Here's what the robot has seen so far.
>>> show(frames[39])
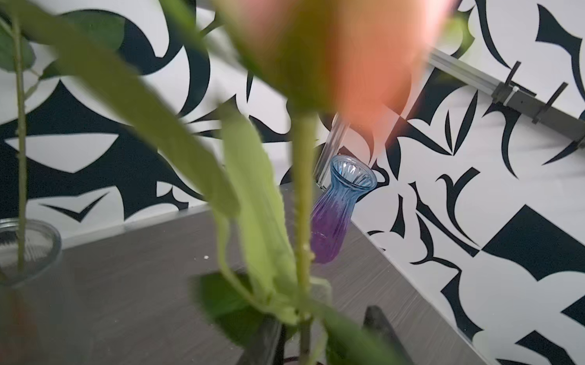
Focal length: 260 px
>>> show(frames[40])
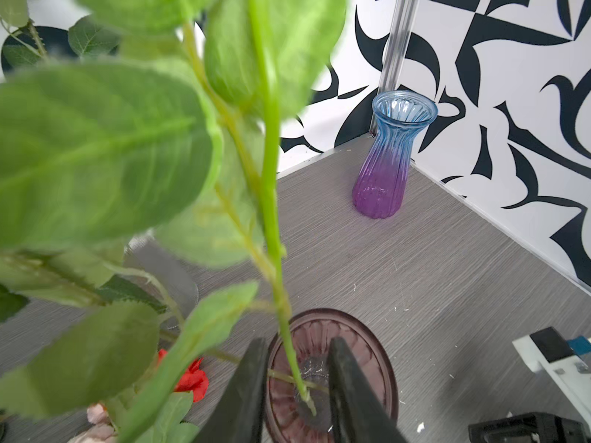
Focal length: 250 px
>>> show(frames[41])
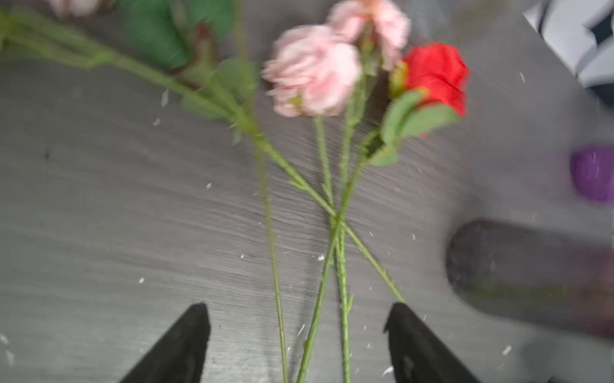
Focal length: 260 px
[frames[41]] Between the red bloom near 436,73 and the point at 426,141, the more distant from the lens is the point at 426,141.
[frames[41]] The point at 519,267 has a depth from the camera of 0.28 meters.
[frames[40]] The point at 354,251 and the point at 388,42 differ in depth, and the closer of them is the point at 354,251.
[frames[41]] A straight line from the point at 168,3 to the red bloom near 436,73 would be 0.23 meters long.
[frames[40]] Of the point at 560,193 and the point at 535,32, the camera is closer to the point at 535,32.
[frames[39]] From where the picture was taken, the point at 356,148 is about 0.78 meters away.
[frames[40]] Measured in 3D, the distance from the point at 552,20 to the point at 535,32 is 0.02 meters.
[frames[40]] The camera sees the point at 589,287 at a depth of 0.48 meters.
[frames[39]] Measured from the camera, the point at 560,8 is 0.40 meters away.
